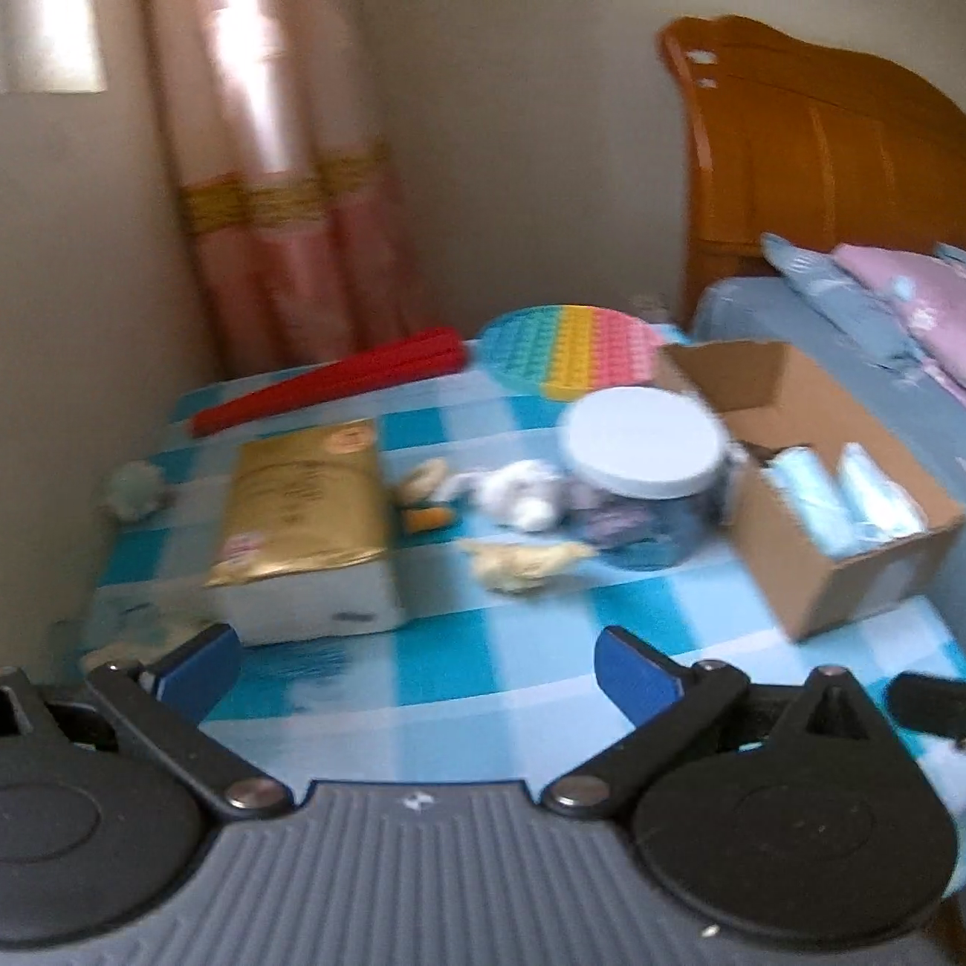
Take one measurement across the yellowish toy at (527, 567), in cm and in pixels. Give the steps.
True span: about 2.7 cm
Endpoints: (526, 592), (528, 544)
Span in the image = sqrt((528 - 526)^2 + (592 - 544)^2) = 48 px
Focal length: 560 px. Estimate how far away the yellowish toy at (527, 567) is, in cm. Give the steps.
Depth = focal length * true span / span in the image = 560 * 2.7 / 48 = 31.5 cm
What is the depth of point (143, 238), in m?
0.485
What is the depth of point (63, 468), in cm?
34.0
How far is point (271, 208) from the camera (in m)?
0.520
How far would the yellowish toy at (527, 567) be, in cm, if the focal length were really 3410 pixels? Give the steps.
Depth = focal length * true span / span in the image = 3410 * 2.7 / 48 = 191.8 cm
